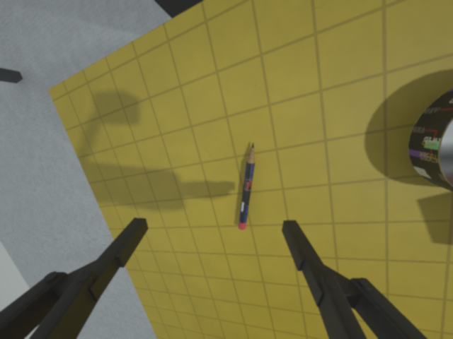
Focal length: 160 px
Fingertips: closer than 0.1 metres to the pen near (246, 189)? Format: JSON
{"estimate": true}
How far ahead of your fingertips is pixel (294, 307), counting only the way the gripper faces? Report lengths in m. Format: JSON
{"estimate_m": 0.030}
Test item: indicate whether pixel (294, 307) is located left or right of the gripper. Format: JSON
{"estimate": "right"}
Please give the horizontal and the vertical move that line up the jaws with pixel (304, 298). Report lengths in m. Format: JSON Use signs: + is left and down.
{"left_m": -0.106, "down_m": 0.146}
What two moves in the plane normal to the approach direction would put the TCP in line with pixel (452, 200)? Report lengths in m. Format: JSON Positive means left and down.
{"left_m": -0.194, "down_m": -0.007}
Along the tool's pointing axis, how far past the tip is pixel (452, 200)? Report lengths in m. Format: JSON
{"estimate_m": 0.024}
